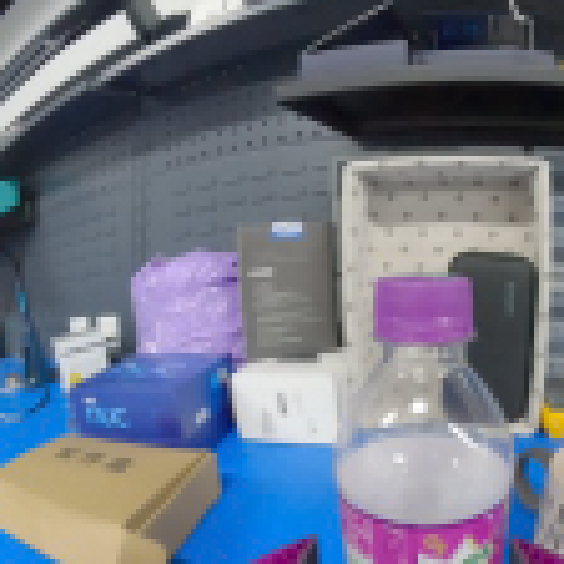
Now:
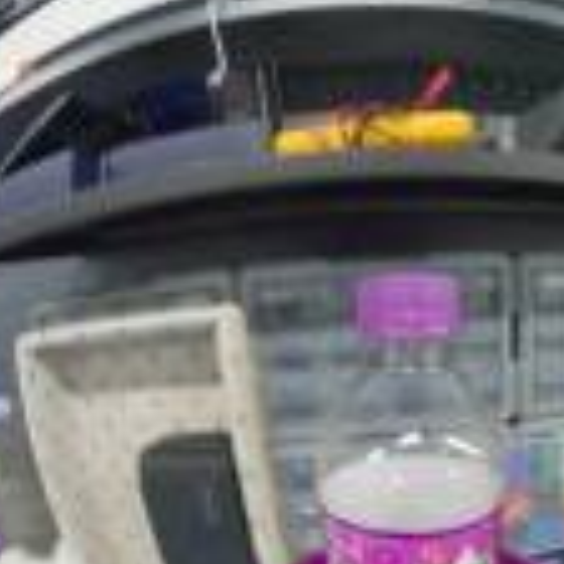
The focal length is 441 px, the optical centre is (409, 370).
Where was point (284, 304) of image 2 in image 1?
[562, 175]
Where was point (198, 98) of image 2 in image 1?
[479, 30]
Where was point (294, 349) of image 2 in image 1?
out of view
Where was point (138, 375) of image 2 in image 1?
[443, 210]
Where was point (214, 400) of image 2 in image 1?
[508, 233]
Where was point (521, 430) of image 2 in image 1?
out of view
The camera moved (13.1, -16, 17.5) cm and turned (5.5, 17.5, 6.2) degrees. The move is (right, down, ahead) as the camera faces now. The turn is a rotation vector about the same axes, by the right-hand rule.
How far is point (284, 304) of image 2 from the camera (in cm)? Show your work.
Match in image 1: (562, 175)
Lens distortion: too large to triangulate
Depth by eye ≈ 41.9 cm
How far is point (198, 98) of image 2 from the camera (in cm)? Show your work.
Match in image 1: (479, 30)
Lens distortion: too large to triangulate
Depth by eye ≈ 38.7 cm
